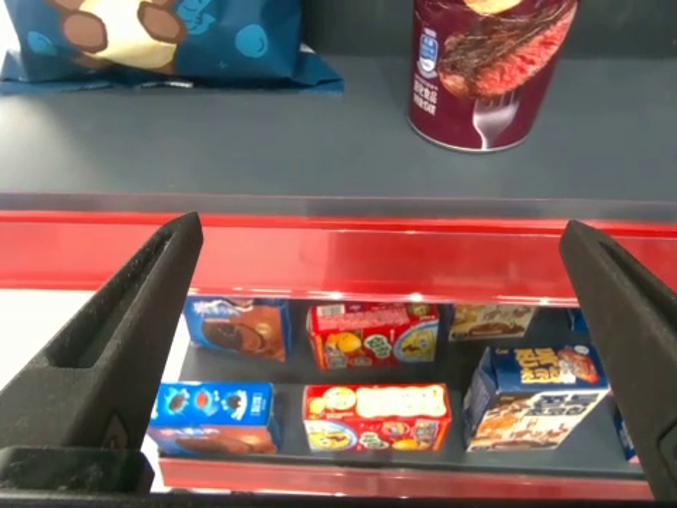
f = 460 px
Input: Tell me how far it is between the surface at (674, 155) and the surface at (71, 89).
A: 55 inches
B: 27 inches
C: 13 inches
Output: C
Input: i need the depth for the surface at (357, 481)
A: 10 inches
B: 19 inches
Output: B
Input: Which sits in front relative to the camera, the surface at (554, 109) or the surface at (454, 64)?
A: the surface at (454, 64)
B: the surface at (554, 109)
Output: A
Input: How much is the distance from the surface at (454, 64) to the surface at (382, 487)?
A: 11 inches
B: 18 inches
C: 7 inches
Output: B
Input: Can you estimate how far the surface at (357, 481) is from the surface at (554, 109)?
A: 3 inches
B: 17 inches
C: 5 inches
D: 9 inches
Output: B
Input: What distance separates the surface at (674, 155) from the camera?
A: 15 inches
B: 5 inches
C: 9 inches
D: 26 inches
Output: C
